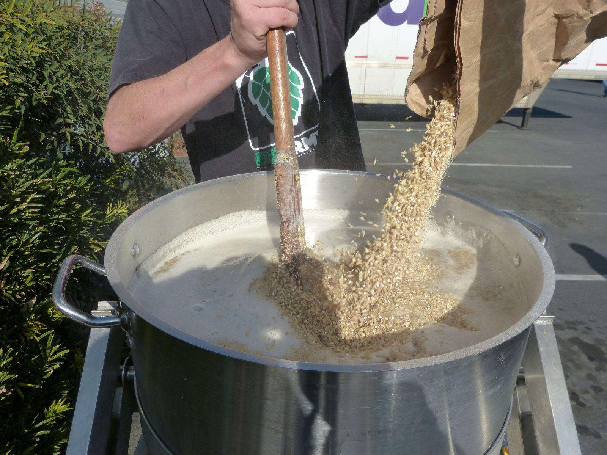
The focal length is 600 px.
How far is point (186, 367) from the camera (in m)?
0.69
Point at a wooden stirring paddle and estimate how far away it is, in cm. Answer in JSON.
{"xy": [285, 157], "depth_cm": 95.8}
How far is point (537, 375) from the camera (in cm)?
89.8
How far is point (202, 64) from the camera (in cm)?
96.1
